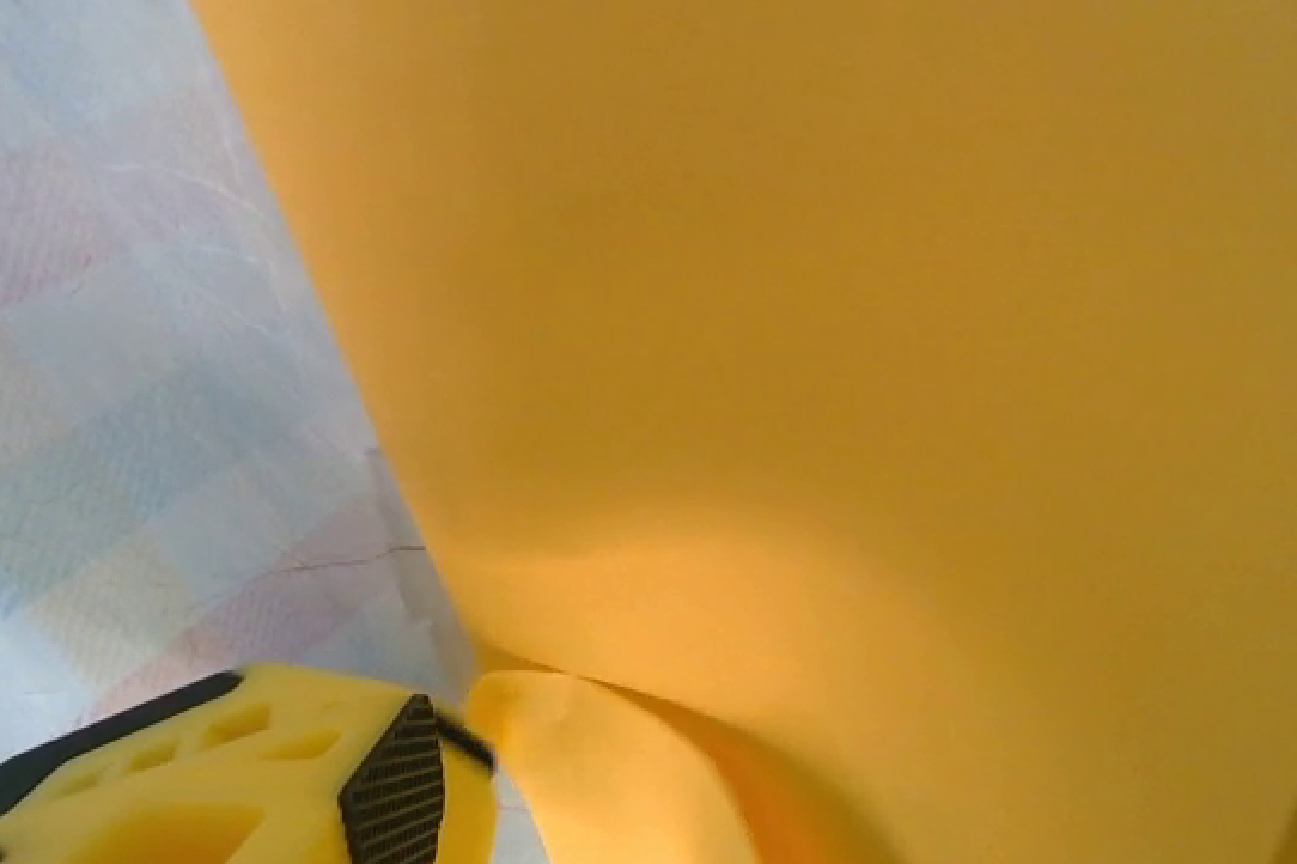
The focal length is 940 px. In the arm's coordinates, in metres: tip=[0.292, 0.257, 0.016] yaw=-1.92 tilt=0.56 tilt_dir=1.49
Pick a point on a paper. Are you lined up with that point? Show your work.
Paper: at (867, 238)
Going straight down, the gripper lands at: (713, 679)
Gap right in the picture ~ 0.011 m
Gap up in the picture ~ 0.053 m
Picture right, in the arm's axes = (cos(yaw), sin(yaw)) = (cos(-1.92), sin(-1.92)) = (-0.342, -0.940)
Picture up, in the arm's axes = (-sin(yaw), cos(yaw)) = (0.940, -0.342)
Move = gap right * picture right + gap up * picture up = 0.011 * (-0.342, -0.940) + 0.053 * (0.940, -0.342) = (0.046, -0.028) m
Target = tip + move = (0.292, 0.257) + (0.046, -0.028) = (0.338, 0.229) m
Length of the move = sqrt(0.046**2 + (-0.028)**2) = 0.054 m
Lined up (within 0.02 m)? 0.054 >= 0.02, so no
